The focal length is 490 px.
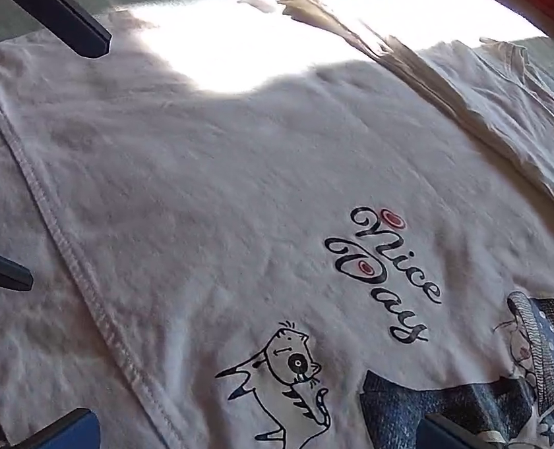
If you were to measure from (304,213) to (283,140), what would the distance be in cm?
5.3

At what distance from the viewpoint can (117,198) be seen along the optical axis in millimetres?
224

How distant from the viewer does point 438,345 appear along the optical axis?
0.21m

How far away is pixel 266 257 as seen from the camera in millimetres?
222

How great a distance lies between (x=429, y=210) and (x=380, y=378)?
0.368ft

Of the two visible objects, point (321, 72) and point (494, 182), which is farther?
point (321, 72)

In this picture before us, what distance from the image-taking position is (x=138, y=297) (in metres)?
0.20

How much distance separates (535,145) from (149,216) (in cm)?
29.2

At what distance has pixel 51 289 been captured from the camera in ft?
0.62

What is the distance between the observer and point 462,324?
0.22 m

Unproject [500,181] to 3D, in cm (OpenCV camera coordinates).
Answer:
(14.5, -3.2, 29.8)

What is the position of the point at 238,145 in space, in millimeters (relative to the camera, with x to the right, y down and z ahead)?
(-20, -43, 264)

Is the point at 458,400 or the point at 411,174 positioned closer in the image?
the point at 458,400

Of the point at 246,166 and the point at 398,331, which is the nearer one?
the point at 398,331

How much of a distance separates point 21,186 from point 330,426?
0.591 feet

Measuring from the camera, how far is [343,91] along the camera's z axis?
12.64 inches

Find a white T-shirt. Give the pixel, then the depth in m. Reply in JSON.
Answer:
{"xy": [245, 146], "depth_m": 0.264}

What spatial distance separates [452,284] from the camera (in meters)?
0.24
